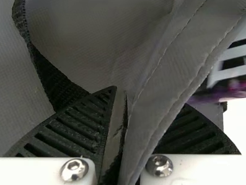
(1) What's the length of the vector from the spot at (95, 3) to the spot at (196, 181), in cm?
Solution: Around 21 cm, point to point.
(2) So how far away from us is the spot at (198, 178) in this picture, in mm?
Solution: Maybe 74 mm.
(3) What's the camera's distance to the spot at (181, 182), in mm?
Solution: Looks like 74 mm.
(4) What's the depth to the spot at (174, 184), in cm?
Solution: Close to 7 cm.
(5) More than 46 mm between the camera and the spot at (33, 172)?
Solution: Yes.
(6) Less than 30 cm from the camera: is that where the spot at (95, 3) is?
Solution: Yes.
